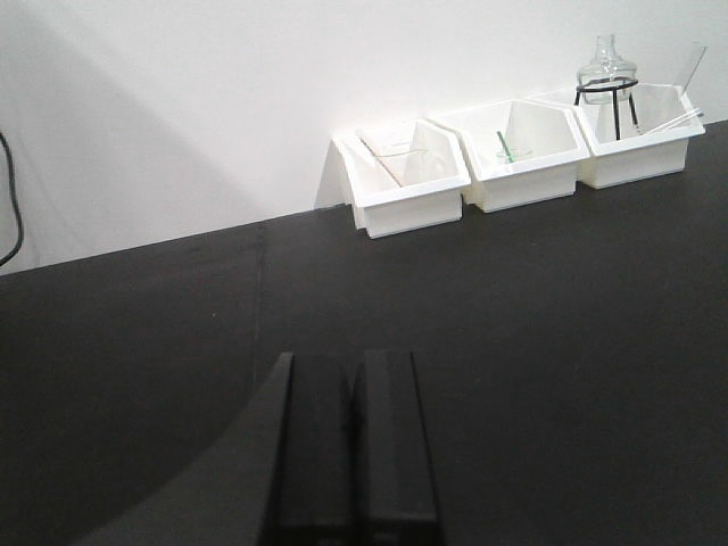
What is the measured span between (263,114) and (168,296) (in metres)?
0.336

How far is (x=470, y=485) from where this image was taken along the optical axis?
0.255 ft

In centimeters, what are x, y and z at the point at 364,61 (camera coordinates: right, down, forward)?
(1.9, -28.7, 86.9)

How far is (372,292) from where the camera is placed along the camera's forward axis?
596 millimetres

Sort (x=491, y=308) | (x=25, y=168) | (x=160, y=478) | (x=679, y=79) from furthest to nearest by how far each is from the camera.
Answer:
(x=25, y=168), (x=679, y=79), (x=491, y=308), (x=160, y=478)

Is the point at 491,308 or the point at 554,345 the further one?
the point at 491,308

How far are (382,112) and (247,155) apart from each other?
0.742 ft

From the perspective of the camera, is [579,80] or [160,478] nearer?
[160,478]

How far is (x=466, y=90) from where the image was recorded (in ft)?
2.975

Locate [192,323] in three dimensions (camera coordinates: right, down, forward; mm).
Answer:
(-171, 82, 605)

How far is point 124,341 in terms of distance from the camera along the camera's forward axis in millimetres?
592

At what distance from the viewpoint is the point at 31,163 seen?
84.9 cm

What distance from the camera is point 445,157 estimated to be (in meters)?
0.756

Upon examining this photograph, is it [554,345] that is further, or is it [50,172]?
[50,172]

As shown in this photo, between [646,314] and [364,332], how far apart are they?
0.777 feet

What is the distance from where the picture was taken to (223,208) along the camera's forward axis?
0.912m

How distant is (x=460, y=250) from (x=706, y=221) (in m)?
0.261

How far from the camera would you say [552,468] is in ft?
1.092

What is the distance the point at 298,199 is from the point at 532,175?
37.5 cm

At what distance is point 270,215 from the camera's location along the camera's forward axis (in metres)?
0.927

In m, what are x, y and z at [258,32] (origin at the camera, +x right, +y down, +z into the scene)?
(-0.138, -0.318, 0.834)

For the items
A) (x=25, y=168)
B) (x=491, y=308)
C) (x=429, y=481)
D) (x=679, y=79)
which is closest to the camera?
(x=429, y=481)

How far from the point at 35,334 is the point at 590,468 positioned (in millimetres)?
597
